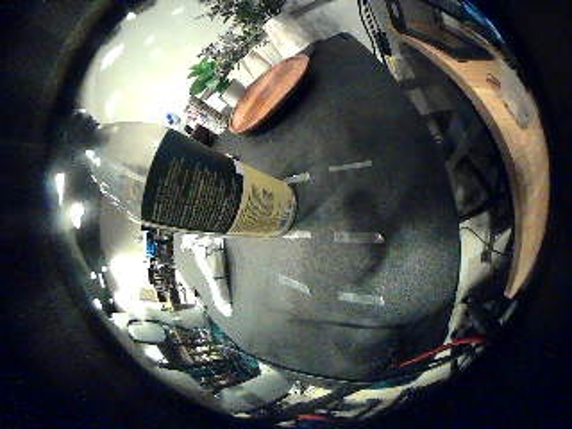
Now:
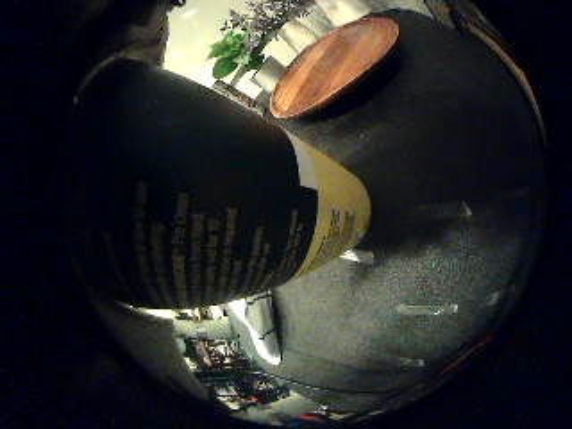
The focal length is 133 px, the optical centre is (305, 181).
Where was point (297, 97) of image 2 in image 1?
[245, 118]
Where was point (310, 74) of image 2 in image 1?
[254, 102]
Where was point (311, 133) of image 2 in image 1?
[252, 143]
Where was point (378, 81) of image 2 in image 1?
[290, 108]
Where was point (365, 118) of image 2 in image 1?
[277, 133]
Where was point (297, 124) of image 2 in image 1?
[244, 137]
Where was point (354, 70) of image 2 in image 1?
[271, 104]
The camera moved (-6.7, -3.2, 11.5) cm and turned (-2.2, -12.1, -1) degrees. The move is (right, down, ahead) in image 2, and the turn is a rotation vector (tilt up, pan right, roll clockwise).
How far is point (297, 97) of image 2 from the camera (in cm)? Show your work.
Same point in image 1: (245, 118)
Lens distortion: too large to triangulate
Depth ≈ 17.9 cm
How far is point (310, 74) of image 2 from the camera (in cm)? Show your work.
Same point in image 1: (254, 102)
Lens distortion: too large to triangulate
Depth ≈ 17.9 cm
